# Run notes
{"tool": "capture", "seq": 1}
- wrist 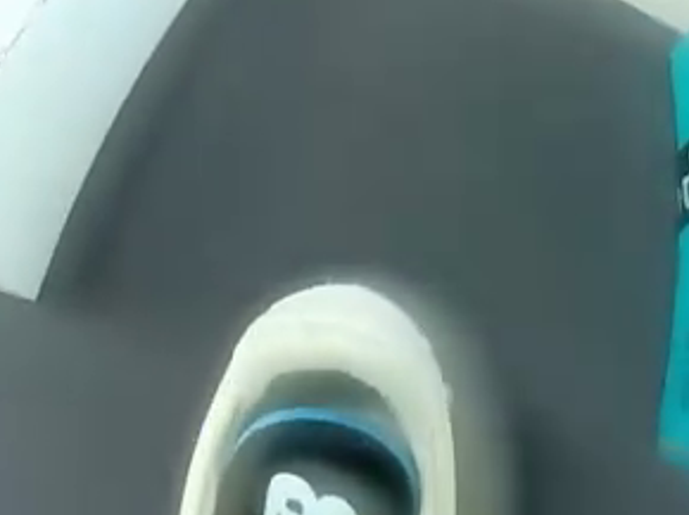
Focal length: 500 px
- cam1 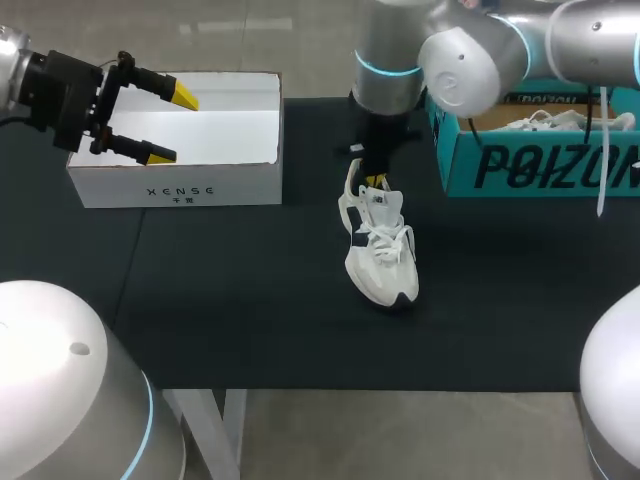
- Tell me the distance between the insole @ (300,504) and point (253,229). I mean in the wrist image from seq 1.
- 0.140 m.
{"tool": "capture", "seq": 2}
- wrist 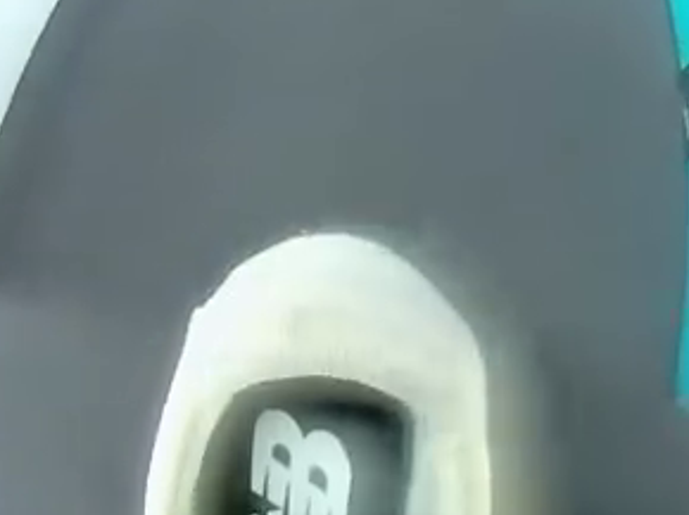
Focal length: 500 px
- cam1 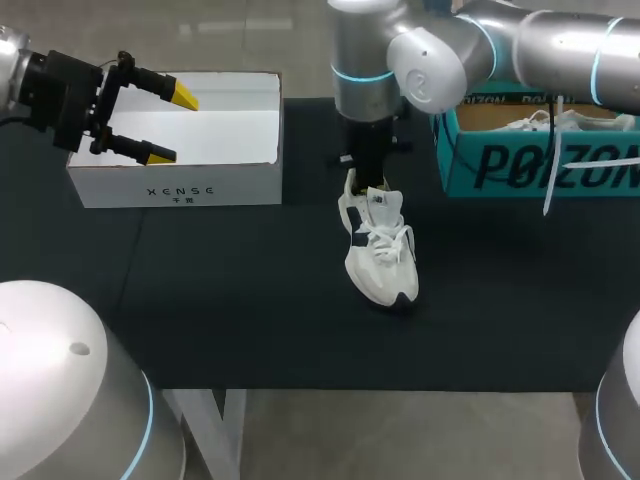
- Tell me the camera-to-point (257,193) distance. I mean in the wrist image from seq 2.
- 0.185 m.
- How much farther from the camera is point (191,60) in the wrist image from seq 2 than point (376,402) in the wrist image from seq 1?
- 0.067 m.
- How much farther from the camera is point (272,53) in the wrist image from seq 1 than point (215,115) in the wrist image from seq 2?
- 0.081 m.
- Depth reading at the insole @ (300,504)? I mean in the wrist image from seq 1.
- 0.124 m.
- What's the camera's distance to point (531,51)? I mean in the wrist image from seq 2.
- 0.214 m.
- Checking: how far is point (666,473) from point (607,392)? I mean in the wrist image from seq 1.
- 0.058 m.
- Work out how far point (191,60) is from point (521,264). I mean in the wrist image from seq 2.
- 0.158 m.
